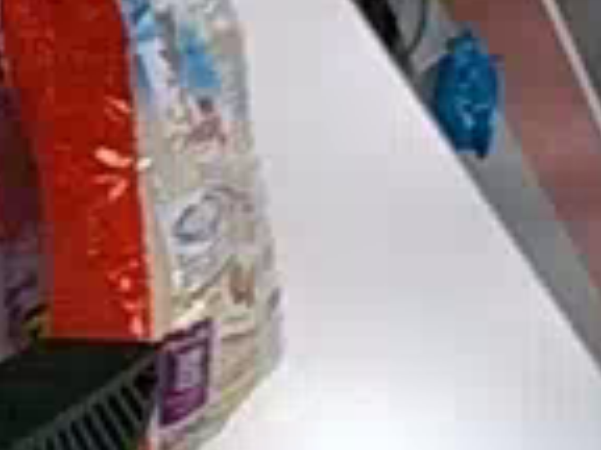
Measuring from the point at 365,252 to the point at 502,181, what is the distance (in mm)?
2351

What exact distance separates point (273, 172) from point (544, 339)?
0.450 meters

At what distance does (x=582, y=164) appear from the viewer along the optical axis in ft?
11.869

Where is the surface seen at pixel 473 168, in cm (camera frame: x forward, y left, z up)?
(266.9, -51.8, 16.6)

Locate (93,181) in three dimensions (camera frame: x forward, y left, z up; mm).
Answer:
(286, 59, 14)

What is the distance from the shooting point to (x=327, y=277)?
57.5 centimetres

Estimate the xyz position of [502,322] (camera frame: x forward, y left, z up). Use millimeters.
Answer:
(800, -180, -87)

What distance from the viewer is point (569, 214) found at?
368.4cm

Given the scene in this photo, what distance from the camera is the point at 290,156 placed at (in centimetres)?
55.9

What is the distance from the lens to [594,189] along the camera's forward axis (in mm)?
3760

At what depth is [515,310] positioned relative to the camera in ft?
2.725

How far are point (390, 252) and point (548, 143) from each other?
3037 mm

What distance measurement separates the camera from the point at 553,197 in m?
3.552

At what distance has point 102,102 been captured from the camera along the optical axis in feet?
0.930

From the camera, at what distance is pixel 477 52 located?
248.8 centimetres
